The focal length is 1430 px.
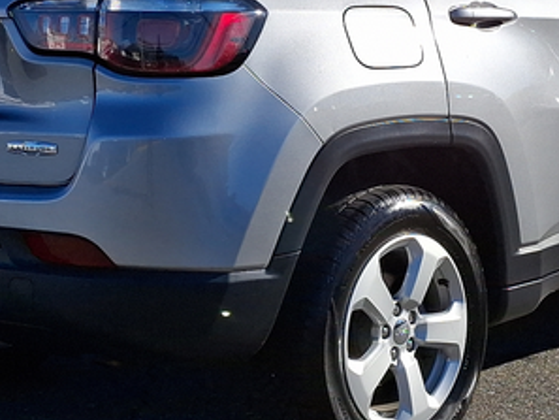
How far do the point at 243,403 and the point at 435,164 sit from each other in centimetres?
107

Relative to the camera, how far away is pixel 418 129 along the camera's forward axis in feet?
12.6

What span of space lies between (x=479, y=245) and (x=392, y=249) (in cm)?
49

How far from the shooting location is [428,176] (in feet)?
13.7

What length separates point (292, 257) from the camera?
3626mm

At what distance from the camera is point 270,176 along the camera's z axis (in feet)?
11.6

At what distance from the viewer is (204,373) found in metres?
4.96

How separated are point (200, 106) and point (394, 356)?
3.30ft

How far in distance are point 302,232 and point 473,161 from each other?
2.30 ft

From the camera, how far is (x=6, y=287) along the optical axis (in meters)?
3.59

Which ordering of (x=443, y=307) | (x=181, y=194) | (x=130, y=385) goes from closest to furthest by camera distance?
1. (x=181, y=194)
2. (x=443, y=307)
3. (x=130, y=385)

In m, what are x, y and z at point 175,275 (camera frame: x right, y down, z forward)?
(-0.25, 0.16, 3.48)

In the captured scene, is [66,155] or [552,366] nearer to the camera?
[66,155]

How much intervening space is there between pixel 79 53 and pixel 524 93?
4.57ft

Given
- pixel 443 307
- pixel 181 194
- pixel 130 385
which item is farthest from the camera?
pixel 130 385

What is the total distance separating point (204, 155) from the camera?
3.43m

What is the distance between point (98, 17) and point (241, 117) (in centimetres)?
42

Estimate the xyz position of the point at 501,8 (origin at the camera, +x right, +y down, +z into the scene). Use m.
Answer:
(0.65, -0.59, 4.16)

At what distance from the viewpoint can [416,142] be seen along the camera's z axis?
12.7 feet

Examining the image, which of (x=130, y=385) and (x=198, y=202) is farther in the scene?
(x=130, y=385)

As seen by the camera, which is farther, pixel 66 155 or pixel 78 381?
pixel 78 381

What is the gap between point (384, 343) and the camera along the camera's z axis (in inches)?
156

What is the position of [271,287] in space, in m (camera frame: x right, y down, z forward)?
(-0.02, 0.19, 3.59)
